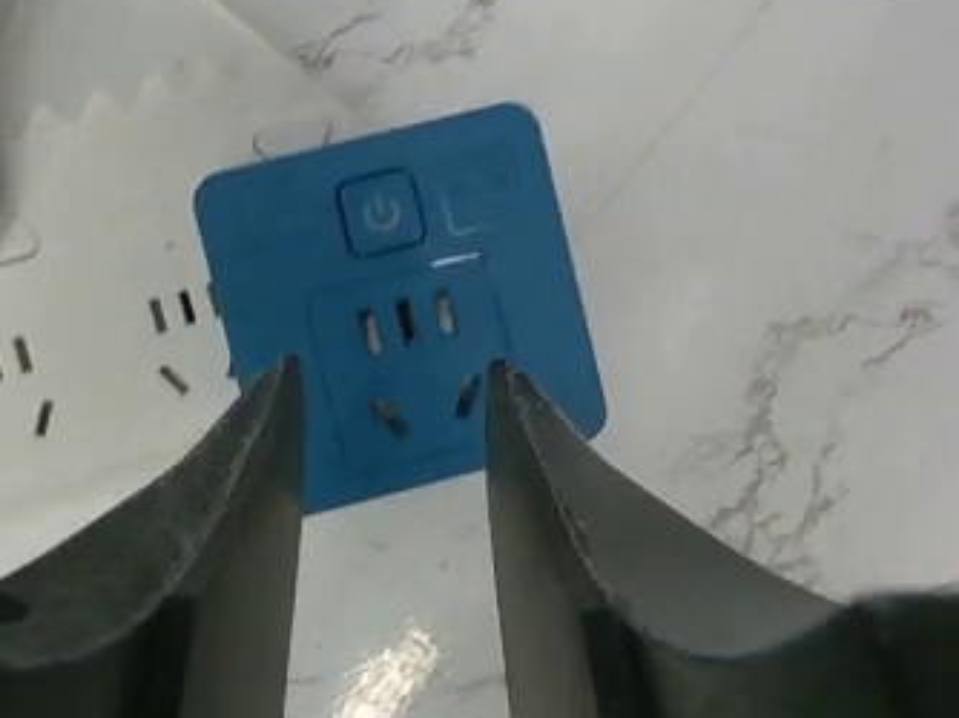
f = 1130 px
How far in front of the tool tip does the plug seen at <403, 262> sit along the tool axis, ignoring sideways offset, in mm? 49 millimetres
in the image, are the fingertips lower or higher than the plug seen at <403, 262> lower
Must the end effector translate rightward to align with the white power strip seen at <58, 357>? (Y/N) N
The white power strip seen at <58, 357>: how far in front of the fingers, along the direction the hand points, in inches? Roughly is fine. 2 inches
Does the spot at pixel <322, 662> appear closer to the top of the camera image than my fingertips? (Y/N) N
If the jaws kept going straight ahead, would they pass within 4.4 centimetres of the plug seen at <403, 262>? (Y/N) Y
